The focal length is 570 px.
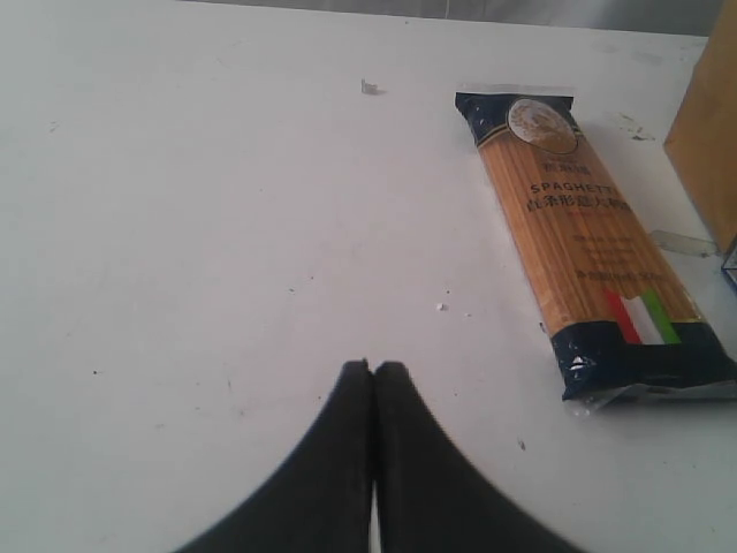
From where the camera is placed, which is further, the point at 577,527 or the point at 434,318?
the point at 434,318

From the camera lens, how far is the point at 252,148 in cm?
47.2

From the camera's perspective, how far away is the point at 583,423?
30.1 centimetres

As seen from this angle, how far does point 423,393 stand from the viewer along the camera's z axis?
12.02 inches

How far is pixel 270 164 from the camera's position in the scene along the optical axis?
1.500 feet

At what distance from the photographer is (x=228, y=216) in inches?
15.89

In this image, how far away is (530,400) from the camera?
1.012 ft

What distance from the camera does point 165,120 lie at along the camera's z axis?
0.492m

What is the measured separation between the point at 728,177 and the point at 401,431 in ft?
1.411

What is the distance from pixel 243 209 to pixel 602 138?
34.5cm

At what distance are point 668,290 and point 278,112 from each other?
0.351 metres

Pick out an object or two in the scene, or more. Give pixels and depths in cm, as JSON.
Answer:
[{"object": "small scrap", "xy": [369, 85], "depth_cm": 58.0}, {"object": "spaghetti packet", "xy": [587, 242], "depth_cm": 35.8}]

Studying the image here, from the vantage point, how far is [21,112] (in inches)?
18.86

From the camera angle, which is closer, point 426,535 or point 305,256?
point 426,535

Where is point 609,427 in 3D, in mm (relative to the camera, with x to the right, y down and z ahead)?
(128, 93, 300)

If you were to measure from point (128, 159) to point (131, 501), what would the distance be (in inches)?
10.90

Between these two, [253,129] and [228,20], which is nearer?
[253,129]

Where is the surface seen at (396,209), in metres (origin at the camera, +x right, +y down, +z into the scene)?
(0.023, -0.032, 0.427)
